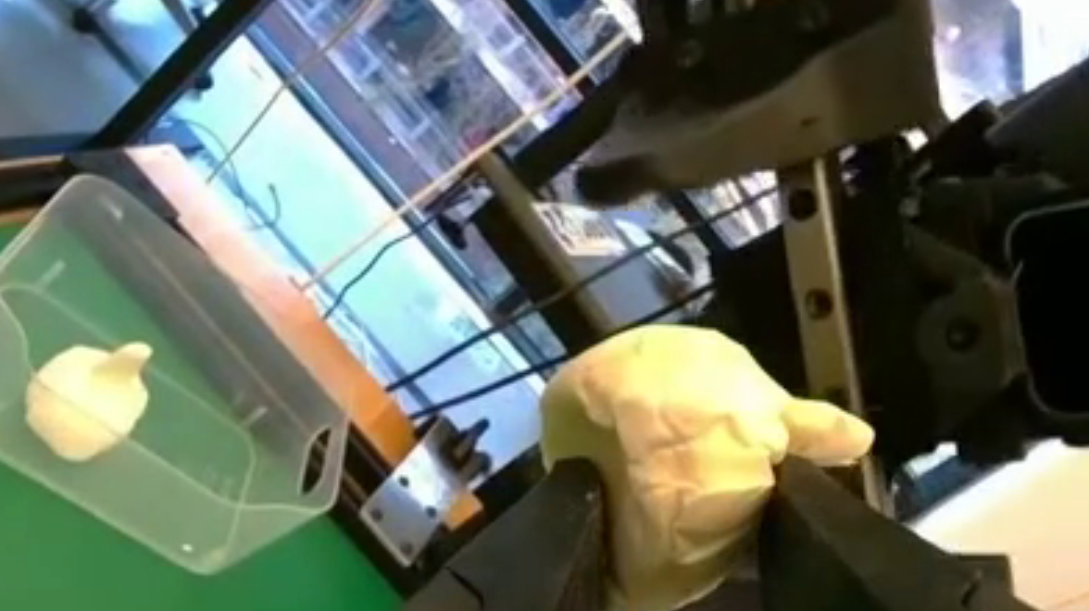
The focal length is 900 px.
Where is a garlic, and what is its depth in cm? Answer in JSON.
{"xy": [90, 390], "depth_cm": 44.2}
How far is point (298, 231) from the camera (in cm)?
251.2
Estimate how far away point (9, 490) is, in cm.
42.9
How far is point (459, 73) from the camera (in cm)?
292.6
